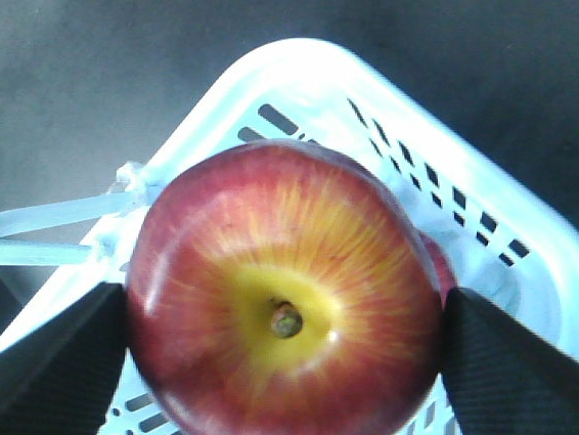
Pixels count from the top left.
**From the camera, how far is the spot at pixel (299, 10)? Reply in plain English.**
The estimated depth of the spot at pixel (299, 10) from the camera is 41.1 centimeters.

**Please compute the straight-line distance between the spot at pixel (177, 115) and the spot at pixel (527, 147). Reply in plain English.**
As the crow flies, the spot at pixel (177, 115) to the spot at pixel (527, 147) is 27.6 centimeters.

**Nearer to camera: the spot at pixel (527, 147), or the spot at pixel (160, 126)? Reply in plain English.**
Between the spot at pixel (527, 147) and the spot at pixel (160, 126), the one that comes first in depth is the spot at pixel (527, 147).

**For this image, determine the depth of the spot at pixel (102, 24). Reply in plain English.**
The camera sees the spot at pixel (102, 24) at a depth of 48.1 centimeters.

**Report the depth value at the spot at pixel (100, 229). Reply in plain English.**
Looking through the camera, the spot at pixel (100, 229) is about 23.7 centimeters away.

